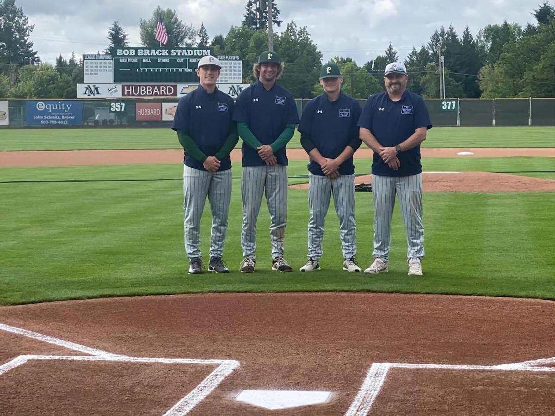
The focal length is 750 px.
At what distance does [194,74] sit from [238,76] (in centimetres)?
343

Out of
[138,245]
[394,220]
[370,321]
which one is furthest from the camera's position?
[394,220]

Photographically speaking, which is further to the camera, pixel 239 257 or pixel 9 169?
pixel 9 169

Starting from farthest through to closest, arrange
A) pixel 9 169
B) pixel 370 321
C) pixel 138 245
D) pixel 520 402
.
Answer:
pixel 9 169, pixel 138 245, pixel 370 321, pixel 520 402

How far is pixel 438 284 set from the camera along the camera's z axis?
6484 mm

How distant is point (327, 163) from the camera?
6.90m

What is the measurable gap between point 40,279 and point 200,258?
4.82 ft

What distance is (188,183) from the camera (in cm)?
704

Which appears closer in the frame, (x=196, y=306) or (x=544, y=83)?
(x=196, y=306)

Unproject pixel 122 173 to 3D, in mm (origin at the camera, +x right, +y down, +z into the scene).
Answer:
(-3879, -873, 18641)

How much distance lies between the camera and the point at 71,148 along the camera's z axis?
30.6m

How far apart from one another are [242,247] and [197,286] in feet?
3.90

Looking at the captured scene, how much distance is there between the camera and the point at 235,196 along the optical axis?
13633 mm

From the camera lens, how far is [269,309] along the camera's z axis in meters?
5.67

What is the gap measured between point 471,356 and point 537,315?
1247 millimetres

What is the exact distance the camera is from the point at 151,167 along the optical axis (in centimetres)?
2033

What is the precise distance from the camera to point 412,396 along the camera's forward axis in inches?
148

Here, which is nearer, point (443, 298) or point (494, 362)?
point (494, 362)

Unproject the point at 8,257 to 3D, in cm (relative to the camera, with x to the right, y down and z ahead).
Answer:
(-286, 52, 793)

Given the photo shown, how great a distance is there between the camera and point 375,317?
542 centimetres

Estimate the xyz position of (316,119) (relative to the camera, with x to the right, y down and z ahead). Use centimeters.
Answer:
(37, -83, 702)

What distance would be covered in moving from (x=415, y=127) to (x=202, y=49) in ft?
144

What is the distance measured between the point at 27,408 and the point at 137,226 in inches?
249
